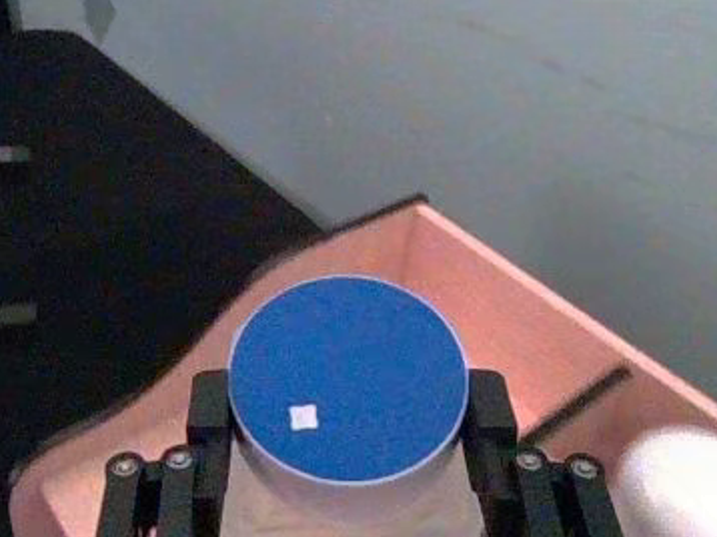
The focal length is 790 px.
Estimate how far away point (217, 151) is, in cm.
63.1
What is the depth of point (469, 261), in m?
0.319
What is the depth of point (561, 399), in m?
0.298
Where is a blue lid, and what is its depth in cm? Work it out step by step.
Position in the image: (345, 367)
Opposite edges: (229, 380), (465, 380)
Span in the image = 465 - 229 = 236 px
Physical span: about 4.4 cm
Distance from the camera = focal length * physical span / span in the image = 790 * 4.4 / 236 = 14.7 cm
